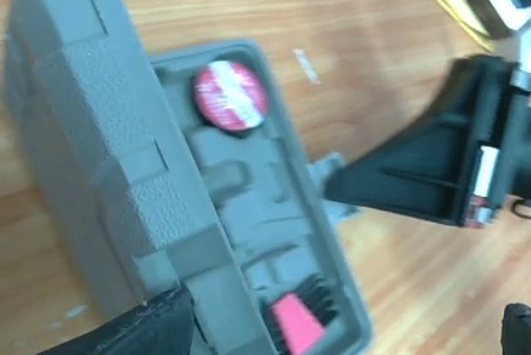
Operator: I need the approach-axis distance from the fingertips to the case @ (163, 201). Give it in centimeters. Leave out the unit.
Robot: 1.3
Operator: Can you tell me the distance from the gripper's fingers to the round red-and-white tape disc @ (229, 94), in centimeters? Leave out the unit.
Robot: 19.4
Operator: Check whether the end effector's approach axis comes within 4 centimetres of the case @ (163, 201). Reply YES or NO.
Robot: NO.
